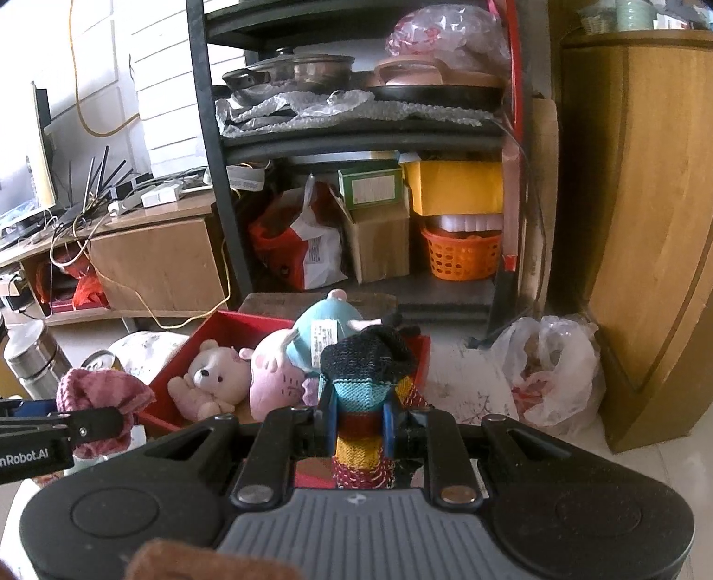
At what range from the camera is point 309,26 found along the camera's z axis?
1.941 ft

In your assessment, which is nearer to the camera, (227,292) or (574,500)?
(574,500)

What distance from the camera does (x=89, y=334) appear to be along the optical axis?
3.061 ft

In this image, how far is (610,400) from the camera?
1.752ft

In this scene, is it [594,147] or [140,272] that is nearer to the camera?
[594,147]

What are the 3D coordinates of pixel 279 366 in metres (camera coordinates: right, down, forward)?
(-0.074, 0.073, 0.322)

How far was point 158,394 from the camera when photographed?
32.8 centimetres

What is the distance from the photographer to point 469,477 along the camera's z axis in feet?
0.19

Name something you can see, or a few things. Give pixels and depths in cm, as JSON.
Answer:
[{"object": "striped sock", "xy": [365, 397], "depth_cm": 11.3}]

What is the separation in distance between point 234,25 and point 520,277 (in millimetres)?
734

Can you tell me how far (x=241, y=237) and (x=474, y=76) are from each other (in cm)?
53.0

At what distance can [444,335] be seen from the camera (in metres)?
0.75

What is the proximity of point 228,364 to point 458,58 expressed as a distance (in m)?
0.57

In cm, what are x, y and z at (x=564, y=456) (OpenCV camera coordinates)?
(4.7, 3.7, 6.1)

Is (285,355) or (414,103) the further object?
(414,103)

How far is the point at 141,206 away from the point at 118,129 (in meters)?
0.45

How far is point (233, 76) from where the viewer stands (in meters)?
0.47

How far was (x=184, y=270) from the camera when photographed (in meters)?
0.72
